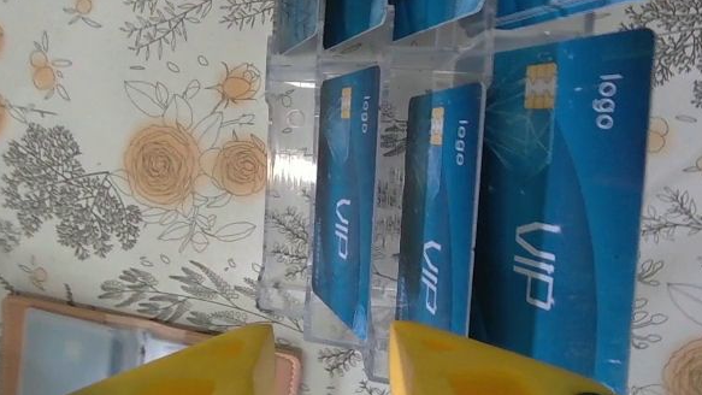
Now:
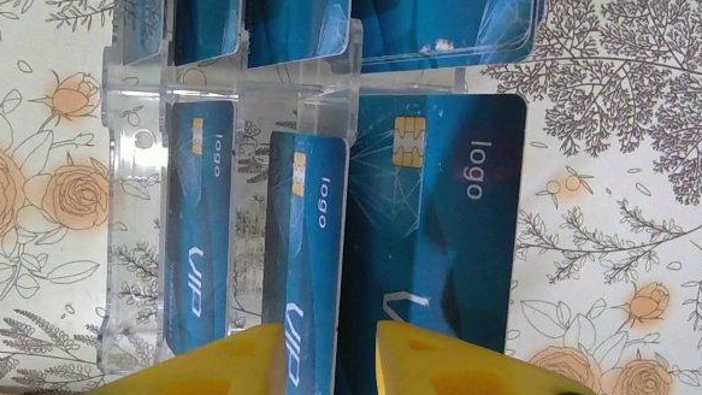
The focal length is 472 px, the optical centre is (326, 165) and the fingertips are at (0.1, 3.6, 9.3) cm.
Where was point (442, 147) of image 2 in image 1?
[572, 86]
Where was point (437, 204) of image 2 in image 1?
[568, 138]
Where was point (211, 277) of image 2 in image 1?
[357, 223]
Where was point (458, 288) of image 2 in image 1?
[589, 214]
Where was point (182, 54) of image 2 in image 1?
[331, 38]
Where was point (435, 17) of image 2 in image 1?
out of view
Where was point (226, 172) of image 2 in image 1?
[373, 127]
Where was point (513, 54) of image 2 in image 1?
out of view
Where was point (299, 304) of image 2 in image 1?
[437, 241]
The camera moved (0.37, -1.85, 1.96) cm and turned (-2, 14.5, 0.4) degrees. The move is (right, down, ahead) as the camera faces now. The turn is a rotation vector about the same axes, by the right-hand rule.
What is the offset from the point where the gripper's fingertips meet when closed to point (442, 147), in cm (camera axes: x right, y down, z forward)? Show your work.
Same point in image 1: (572, 86)
Lens distortion: small
Corrected for the turn = (572, 86) rotated by (2, -14.5, -0.4) degrees = (436, 76)
Parallax in y = 76 - 147 = -71 px
Pixels from centre = 76 - 165 = -89 px
Depth = (focal length × move down - pixels from centre × move ahead) / parallax = (472 × (-1.85) - (-89) × 1.96) / (-71) = (-873.2 - (-174.44)) / (-71) = -698.76 / (-71) = 9.8 cm
Right of the camera = (x - centre x) × depth / focal length = (442 - 326) × 9.8 / 472 = 2.4 cm
Down from the camera = (y - centre y) × depth / focal length = (147 - 165) × 9.8 / 472 = -0.4 cm
Offset = (right, down, depth) - fingertips = (2.4, -0.4, 9.8) - (0.1, 3.6, 9.3) = (2.3, -4.0, 0.5) cm
Is that point where the fingertips would close? no
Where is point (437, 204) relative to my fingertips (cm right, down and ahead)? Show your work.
Same point in image 1: (568, 138)
Lens distortion: small
Corrected for the turn = (568, 138) rotated by (2, -14.5, -0.4) degrees = (432, 123)
Parallax in y = 123 - 204 = -81 px
Pixels from centre = 123 - 165 = -42 px
Depth = (focal length × move down - pixels from centre × move ahead) / parallax = (472 × (-1.85) - (-42) × 1.96) / (-81) = (-873.2 - (-82.32)) / (-81) = -790.88 / (-81) = 9.8 cm
Right of the camera = (x - centre x) × depth / focal length = (437 - 326) × 9.8 / 472 = 2.3 cm
Down from the camera = (y - centre y) × depth / focal length = (204 - 165) × 9.8 / 472 = 0.8 cm
Offset = (right, down, depth) - fingertips = (2.3, 0.8, 9.8) - (0.1, 3.6, 9.3) = (2.2, -2.8, 0.5) cm
Is that point where the fingertips would close? no
